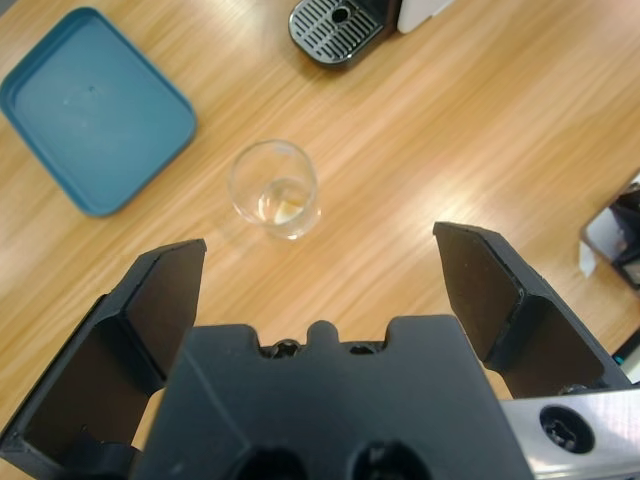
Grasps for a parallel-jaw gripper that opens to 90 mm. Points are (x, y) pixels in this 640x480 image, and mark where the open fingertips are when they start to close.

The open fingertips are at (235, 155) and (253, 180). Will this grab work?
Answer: Yes

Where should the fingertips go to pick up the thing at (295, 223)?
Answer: [[254, 235], [265, 212]]

